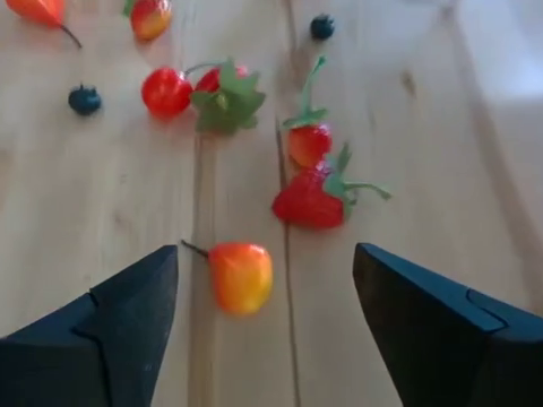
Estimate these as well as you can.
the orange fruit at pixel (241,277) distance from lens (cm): 14
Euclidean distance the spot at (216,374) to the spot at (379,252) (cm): 9
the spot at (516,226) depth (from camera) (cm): 20
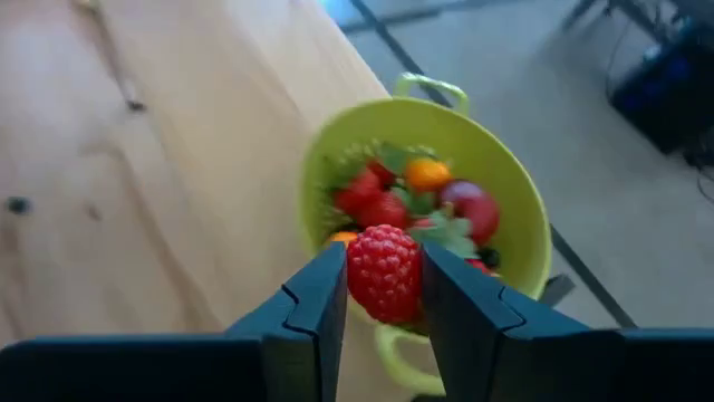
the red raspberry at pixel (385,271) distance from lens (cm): 10
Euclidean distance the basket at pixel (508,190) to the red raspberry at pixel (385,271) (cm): 17
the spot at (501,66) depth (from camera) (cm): 208
